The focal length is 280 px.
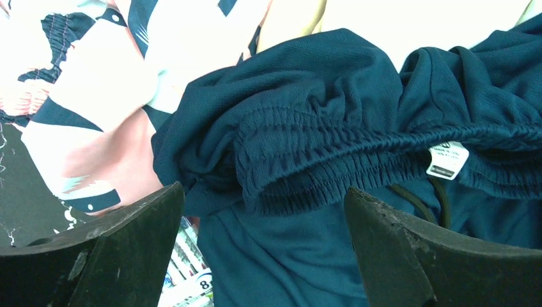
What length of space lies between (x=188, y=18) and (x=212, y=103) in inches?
2.73

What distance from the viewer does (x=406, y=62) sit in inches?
7.61

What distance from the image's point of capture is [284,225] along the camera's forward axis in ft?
0.700

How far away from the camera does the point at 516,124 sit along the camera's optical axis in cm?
16.6

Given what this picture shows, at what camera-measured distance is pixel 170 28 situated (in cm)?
18.0

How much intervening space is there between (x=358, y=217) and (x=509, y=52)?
0.605 ft

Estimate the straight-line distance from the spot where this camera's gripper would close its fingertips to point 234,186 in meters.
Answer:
0.029

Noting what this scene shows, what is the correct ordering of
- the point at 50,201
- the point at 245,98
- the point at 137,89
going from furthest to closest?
1. the point at 50,201
2. the point at 137,89
3. the point at 245,98

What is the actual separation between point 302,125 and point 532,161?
19.0cm

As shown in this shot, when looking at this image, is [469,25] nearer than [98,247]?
No

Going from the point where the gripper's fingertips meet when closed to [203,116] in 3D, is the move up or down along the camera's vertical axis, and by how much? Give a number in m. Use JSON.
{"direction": "up", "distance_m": 0.040}

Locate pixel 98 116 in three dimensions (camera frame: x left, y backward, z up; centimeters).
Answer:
(10.7, -17.6, 2.5)

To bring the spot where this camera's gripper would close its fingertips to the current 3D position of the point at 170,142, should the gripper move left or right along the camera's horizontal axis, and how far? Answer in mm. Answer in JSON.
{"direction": "left", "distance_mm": 53}

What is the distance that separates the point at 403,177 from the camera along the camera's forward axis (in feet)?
0.589

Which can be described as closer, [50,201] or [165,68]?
[165,68]

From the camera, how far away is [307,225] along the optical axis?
0.219m

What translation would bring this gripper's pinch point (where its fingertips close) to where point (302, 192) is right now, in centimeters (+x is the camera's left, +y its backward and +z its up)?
(-2.5, -2.3, -0.5)

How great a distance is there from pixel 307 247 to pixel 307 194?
68 mm

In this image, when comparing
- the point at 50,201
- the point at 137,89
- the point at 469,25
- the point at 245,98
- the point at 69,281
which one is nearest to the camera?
the point at 69,281

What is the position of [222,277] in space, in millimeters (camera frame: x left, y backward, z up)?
(36, -227, -100)

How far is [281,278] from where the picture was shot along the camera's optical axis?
23.2cm

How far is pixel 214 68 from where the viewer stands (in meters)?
0.195

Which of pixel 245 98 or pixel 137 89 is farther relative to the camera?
pixel 137 89

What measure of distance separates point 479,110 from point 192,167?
184mm

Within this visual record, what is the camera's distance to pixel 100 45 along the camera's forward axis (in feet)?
0.560

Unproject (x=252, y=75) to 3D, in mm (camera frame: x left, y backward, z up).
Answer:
(9, -179, 52)

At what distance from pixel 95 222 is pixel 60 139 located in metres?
0.119
